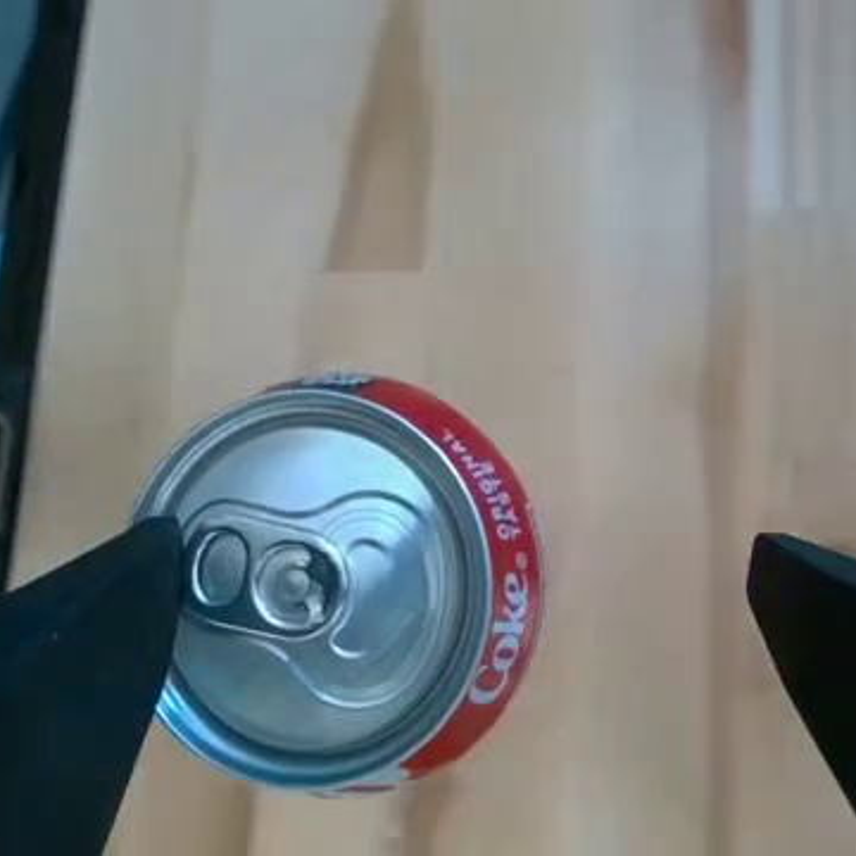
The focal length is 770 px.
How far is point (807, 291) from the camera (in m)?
0.200
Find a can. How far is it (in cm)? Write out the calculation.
Location: (343, 495)
Edge pixels: (321, 377), (365, 791)
Apparent span = √((365 − 321)² + (791 − 377)²) = 416 px
True span ≈ 5.7 cm
Distance = focal length × true span / apparent span = 770 × 5.7 / 416 = 10.6 cm
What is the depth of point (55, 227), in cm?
24.3
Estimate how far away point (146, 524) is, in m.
0.101
